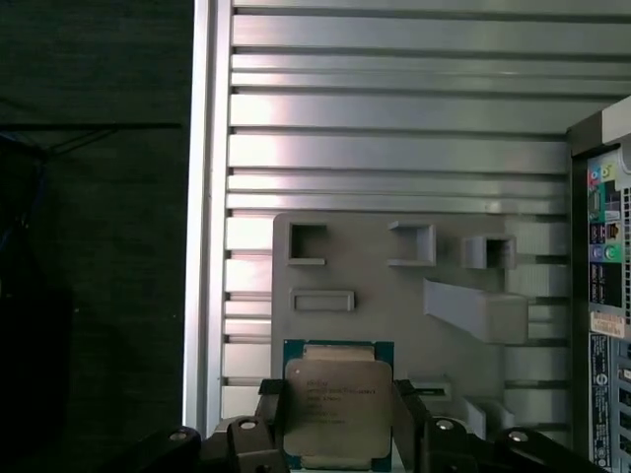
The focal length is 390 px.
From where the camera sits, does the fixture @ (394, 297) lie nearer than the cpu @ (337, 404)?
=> No
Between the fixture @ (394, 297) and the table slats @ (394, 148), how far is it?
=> 14 centimeters
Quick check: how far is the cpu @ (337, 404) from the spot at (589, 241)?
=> 32 centimeters
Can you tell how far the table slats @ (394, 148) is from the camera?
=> 38 centimeters
